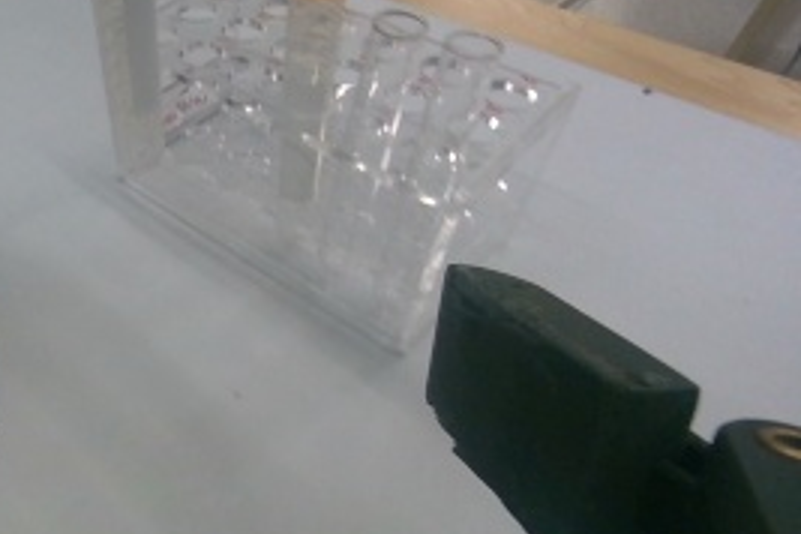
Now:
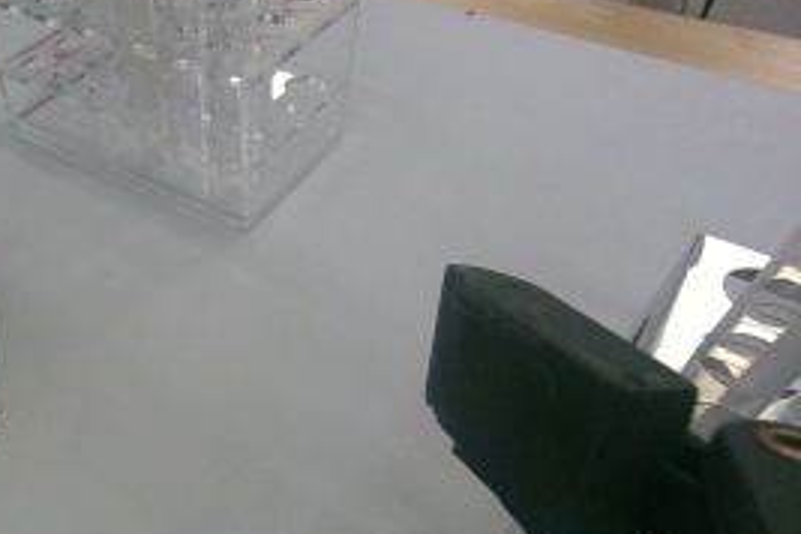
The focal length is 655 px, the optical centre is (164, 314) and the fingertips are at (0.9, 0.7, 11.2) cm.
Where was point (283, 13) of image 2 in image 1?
[487, 111]
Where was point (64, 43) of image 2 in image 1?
[202, 104]
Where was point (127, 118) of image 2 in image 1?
[268, 202]
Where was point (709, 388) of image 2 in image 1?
out of view
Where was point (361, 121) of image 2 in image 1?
[534, 223]
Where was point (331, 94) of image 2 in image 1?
[516, 197]
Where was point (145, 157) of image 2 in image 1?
[283, 248]
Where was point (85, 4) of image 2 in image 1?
[238, 68]
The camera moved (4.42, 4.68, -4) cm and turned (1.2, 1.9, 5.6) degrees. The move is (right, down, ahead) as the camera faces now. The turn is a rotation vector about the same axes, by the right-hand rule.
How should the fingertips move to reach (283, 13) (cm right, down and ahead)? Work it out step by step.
Match in image 1: (487, 111)
Lens distortion: small
With the camera's turn undone = (487, 111) rotated by (-1.2, -1.9, -5.6) degrees = (438, 100)
Shift in x = 438 − 283 = 155 px
Pixels from centre = 438 − 164 = 274 px
Depth = (focal length × move right − pixels from centre × move ahead) ÷ shift = (655 × 4.42 − 274 × (-4)) ÷ 155 = (2895.1 − (-1096)) ÷ 155 = 3991.1 ÷ 155 = 25.7 cm
Right of the camera = (x − centre x) × depth ÷ focal length = (283 − 164) × 25.7 ÷ 655 = 4.7 cm
Down from the camera = (y − centre y) × depth ÷ focal length = (13 − 314) × 25.7 ÷ 655 = -11.8 cm
From the fingertips = (right, down, depth) − fingertips = (4.7, -11.8, 25.7) − (0.9, 0.7, 11.2) = (3.8, -12.5, 14.5) cm
Between the fingers? no
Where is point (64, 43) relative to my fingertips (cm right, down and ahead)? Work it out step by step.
Match in image 1: (202, 104)
Lens distortion: small
With the camera's turn undone = (202, 104) rotated by (-1.2, -1.9, -5.6) degrees = (160, 118)
Shift in x = 160 − 64 = 96 px
Pixels from centre = 160 − 164 = -4 px
Depth = (focal length × move right − pixels from centre × move ahead) ÷ shift = (655 × 4.42 − (-4) × (-4)) ÷ 96 = (2895.1 − 16) ÷ 96 = 2879.1 ÷ 96 = 30.0 cm
Right of the camera = (x − centre x) × depth ÷ focal length = (64 − 164) × 30.0 ÷ 655 = -4.6 cm
Down from the camera = (y − centre y) × depth ÷ focal length = (43 − 314) × 30.0 ÷ 655 = -12.4 cm
From the fingertips = (right, down, depth) − fingertips = (-4.6, -12.4, 30.0) − (0.9, 0.7, 11.2) = (-5.5, -13.1, 18.8) cm
Between the fingers? no
